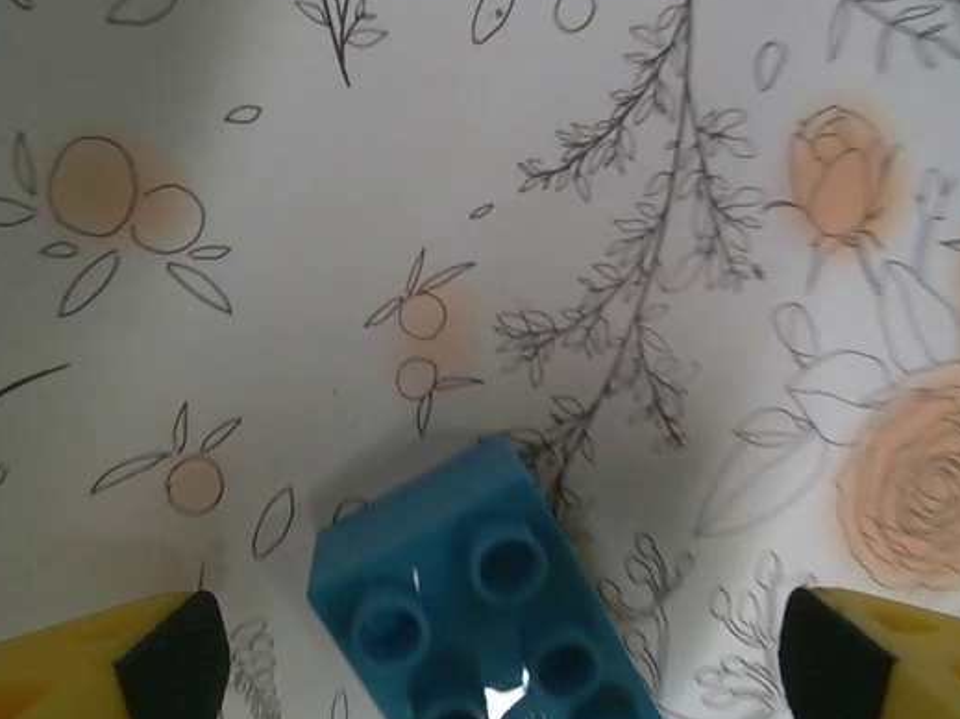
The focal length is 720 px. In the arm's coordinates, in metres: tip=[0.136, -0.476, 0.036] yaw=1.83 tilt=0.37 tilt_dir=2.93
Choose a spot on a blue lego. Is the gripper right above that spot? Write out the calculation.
Blue lego: pixel (457, 603)
Spot straight below the gripper: (501, 619)
Gap right in the image ~ -0.006 m
Gap up in the image ~ 0.004 m
Image right, in the arm's axes = (cos(yaw), sin(yaw)) = (cos(1.83), sin(1.83)) = (-0.256, 0.967)
Image up, in the arm's axes = (-sin(yaw), cos(yaw)) = (-0.967, -0.256)
Move = gap right * image right + gap up * image up = -0.006 * (-0.256, 0.967) + 0.004 * (-0.967, -0.256) = (-0.002, -0.007) m
New position = tip + move = (0.136, -0.476) + (-0.002, -0.007) = (0.134, -0.483) m
Distance to move = sqrt((-0.002)**2 + (-0.007)**2) = 0.007 m
Lined up (within 0.02 m)? 0.007 < 0.02, so yes
